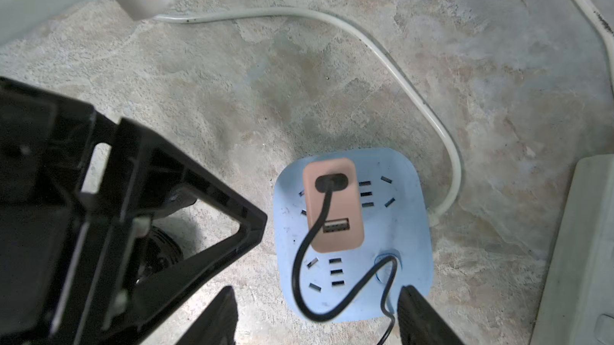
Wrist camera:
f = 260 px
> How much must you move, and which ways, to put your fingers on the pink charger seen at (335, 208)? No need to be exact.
right: 1 cm, up: 2 cm, forward: 3 cm
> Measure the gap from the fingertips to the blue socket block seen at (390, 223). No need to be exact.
around 8 cm
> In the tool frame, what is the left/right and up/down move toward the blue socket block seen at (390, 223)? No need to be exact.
right: 5 cm, down: 2 cm
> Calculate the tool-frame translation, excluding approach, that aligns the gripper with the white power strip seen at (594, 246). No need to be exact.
right: 17 cm, down: 3 cm
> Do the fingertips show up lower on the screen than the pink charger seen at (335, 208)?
yes
